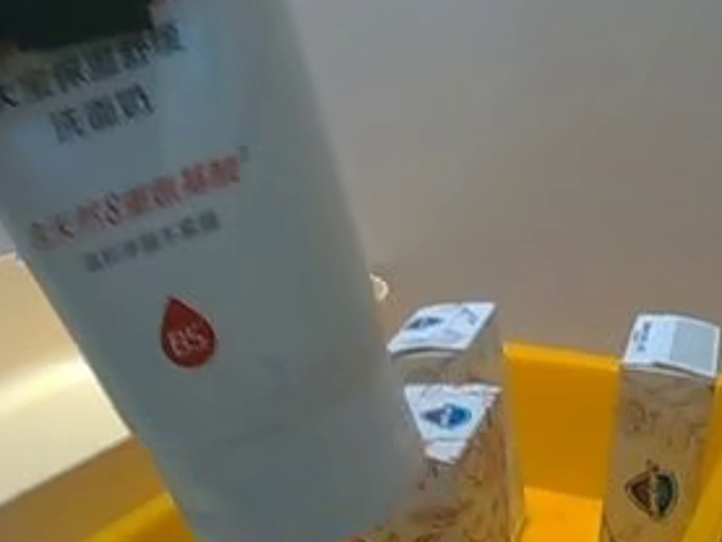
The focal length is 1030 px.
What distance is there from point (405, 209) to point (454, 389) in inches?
9.61

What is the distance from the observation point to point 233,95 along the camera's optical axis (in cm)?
17.7

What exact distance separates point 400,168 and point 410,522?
0.979ft

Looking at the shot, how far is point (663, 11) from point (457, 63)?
0.108 metres

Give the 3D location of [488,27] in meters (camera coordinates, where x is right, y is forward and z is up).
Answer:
(0.065, 0.523, 0.120)

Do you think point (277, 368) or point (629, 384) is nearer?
point (277, 368)

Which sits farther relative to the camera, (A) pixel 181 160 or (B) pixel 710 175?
(B) pixel 710 175

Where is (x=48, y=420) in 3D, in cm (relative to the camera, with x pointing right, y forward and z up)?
(-17.5, 60.5, -8.6)

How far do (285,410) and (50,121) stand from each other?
0.064 m

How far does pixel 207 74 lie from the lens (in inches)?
6.87

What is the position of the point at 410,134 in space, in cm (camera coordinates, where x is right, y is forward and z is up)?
(2.8, 55.9, 7.1)

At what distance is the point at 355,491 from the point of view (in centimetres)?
20.7

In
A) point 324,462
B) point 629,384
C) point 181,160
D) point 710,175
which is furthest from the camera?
point 710,175

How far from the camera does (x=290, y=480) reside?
0.202 m

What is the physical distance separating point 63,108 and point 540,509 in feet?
1.139

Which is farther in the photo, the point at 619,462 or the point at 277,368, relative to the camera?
the point at 619,462

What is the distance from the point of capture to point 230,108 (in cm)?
17.7

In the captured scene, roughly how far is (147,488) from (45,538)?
0.154 feet

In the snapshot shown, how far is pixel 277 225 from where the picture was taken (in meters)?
0.186

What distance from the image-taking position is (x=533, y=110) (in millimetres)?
521

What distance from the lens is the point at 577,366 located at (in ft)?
1.510

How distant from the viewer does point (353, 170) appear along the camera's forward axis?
1.911 feet

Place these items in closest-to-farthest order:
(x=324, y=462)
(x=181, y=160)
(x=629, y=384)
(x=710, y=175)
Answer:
(x=181, y=160)
(x=324, y=462)
(x=629, y=384)
(x=710, y=175)
